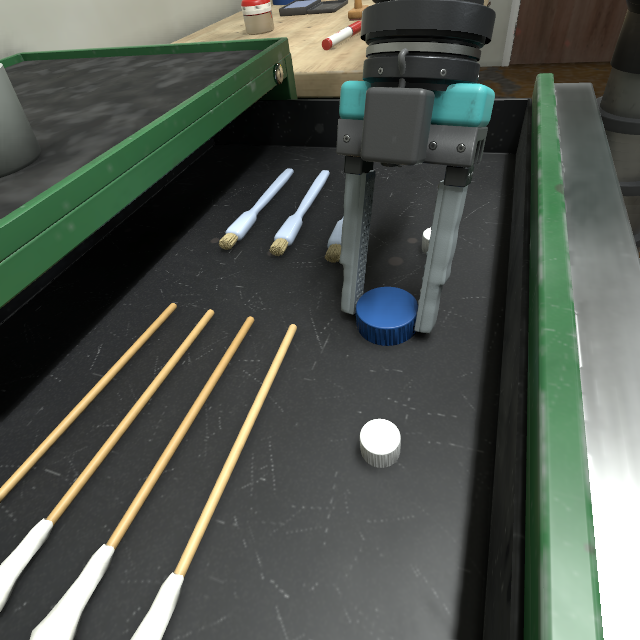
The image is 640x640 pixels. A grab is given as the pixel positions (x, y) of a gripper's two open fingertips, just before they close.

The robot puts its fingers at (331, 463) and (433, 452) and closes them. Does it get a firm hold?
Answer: Yes

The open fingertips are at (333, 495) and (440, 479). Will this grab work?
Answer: No

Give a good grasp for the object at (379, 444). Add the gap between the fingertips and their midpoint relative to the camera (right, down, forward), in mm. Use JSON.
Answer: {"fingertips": [[340, 446], [419, 447]], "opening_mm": 44, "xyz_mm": [34, 72, 238]}

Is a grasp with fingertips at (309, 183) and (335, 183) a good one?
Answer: No

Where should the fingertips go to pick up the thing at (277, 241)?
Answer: [[290, 209], [318, 211]]

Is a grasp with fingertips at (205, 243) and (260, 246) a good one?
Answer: No

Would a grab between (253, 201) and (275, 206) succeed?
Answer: Yes

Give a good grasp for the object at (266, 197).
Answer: [[236, 212], [278, 214]]

